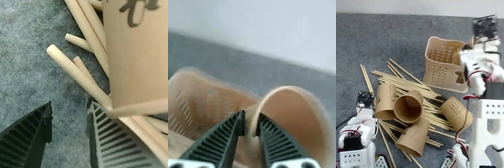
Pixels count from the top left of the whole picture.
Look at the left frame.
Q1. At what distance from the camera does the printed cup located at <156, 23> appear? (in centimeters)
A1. The camera is 6.8 cm from the printed cup located at <156, 23>.

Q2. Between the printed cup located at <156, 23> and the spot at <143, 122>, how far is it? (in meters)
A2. ~0.065 m

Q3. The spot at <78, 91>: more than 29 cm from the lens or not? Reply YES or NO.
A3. NO

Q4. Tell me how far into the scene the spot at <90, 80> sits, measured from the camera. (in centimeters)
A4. It's roughly 13.0 cm from the lens.

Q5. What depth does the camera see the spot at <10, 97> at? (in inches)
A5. About 5.4 in from the camera.

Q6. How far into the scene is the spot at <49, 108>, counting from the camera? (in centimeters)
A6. It's about 12.6 cm away.

